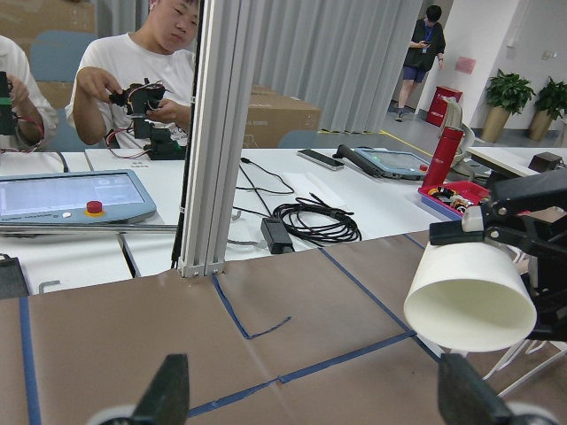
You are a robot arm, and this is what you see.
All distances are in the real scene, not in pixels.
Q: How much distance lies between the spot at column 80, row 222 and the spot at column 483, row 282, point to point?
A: About 0.694 metres apart.
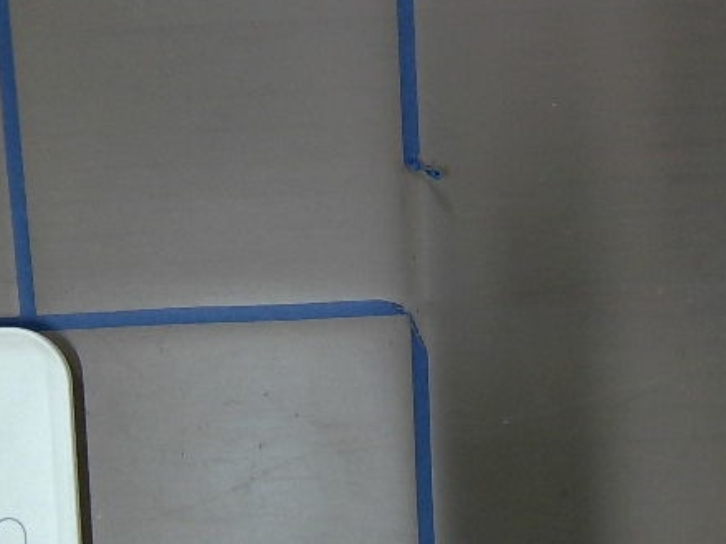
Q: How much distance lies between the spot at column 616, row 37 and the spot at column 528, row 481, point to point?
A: About 0.275 metres apart.
